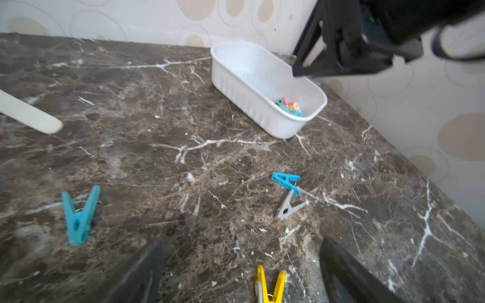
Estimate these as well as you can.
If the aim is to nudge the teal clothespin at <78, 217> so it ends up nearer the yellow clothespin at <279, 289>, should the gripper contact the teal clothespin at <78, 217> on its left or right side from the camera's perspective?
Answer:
Left
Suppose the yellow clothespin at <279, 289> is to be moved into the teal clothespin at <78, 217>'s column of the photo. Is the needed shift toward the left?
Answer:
Yes
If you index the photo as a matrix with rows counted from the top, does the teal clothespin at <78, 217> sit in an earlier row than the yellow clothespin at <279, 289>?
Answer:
Yes
